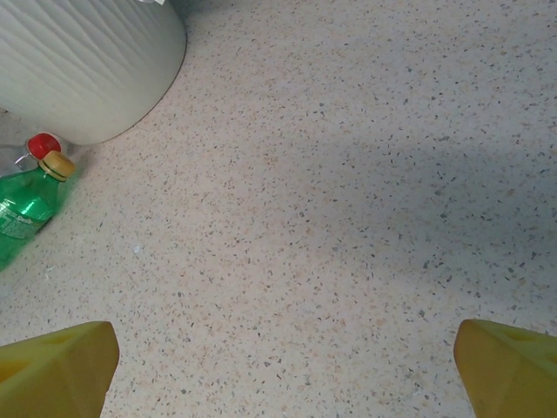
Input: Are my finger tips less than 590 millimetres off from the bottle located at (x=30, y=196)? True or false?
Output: true
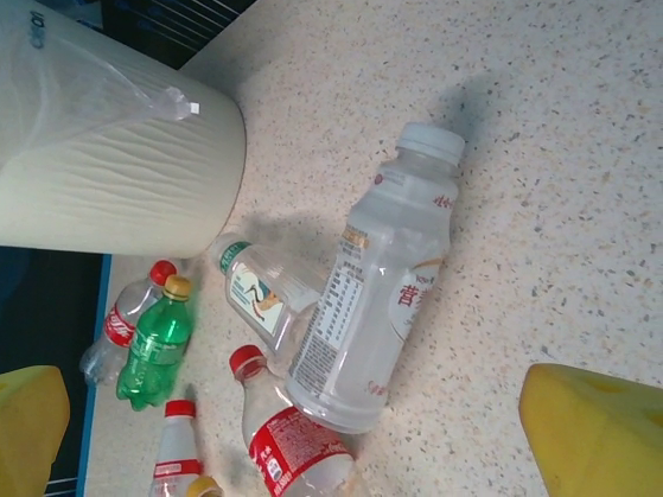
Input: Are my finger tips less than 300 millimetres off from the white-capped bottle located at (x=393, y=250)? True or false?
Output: true
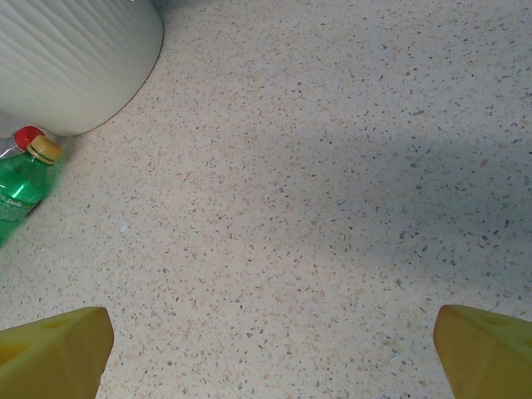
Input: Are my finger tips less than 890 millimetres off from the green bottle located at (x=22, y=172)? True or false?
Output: true
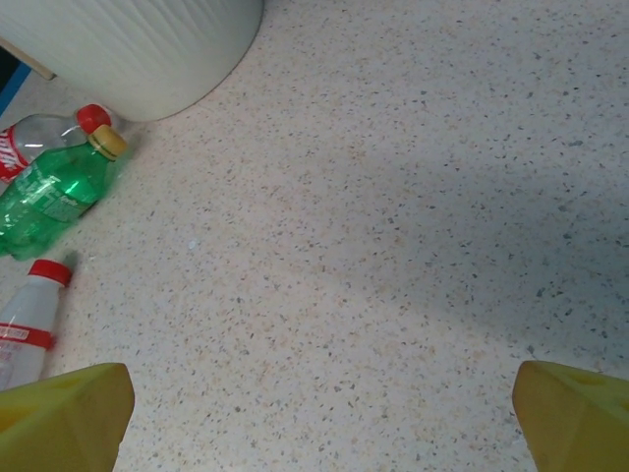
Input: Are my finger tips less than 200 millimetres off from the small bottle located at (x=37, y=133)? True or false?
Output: false
